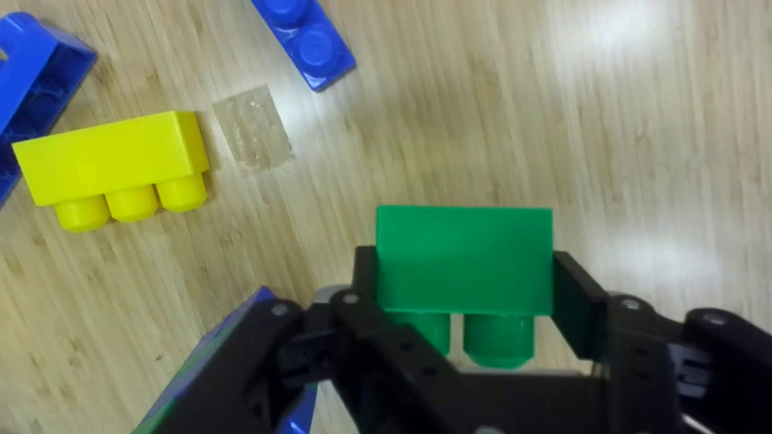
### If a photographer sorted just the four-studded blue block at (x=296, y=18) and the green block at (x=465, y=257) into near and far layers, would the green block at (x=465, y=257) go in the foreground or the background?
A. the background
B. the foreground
B.

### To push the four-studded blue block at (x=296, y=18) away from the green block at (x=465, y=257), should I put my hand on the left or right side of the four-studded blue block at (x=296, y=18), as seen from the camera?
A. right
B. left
A.

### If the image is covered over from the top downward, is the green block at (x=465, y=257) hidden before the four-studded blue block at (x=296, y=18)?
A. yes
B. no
B.

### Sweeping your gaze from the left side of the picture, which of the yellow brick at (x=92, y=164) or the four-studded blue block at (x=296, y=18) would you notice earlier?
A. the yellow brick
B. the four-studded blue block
A.

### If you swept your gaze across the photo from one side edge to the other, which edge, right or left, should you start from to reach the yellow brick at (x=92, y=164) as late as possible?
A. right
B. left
A.

